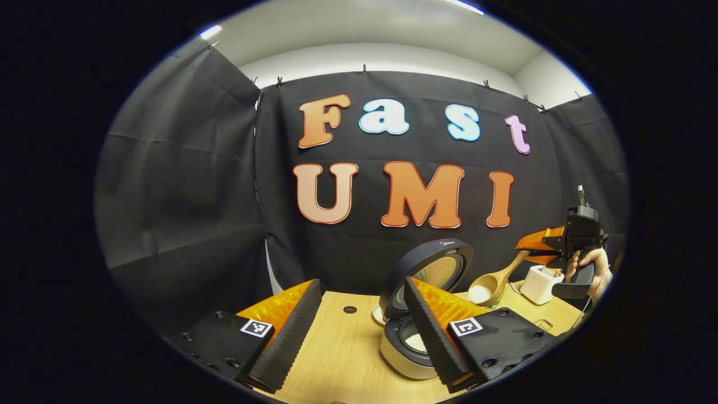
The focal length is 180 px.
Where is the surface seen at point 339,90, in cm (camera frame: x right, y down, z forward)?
(-10.7, -72.8, 80.8)

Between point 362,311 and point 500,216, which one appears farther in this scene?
point 500,216

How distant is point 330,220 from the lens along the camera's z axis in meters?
0.871

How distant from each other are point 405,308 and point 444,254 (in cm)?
20.3

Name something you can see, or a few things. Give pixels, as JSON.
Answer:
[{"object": "rice cooker", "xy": [406, 350]}, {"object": "wooden spoon", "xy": [494, 284]}, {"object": "chopstick holder", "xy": [537, 285]}]

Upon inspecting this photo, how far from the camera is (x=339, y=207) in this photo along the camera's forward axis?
0.850 meters

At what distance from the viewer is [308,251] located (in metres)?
0.944

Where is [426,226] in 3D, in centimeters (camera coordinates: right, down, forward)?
(30.7, 11.3, 77.1)

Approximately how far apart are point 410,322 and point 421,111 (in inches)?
38.57

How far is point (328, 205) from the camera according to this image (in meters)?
0.865

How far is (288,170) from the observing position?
3.013 feet

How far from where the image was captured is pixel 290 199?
3.098 ft

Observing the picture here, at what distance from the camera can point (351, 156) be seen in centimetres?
81.5

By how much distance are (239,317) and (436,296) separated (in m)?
0.132

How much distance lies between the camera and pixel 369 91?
78.3cm

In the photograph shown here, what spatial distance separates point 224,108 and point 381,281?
1.308 metres

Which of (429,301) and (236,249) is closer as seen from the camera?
(429,301)
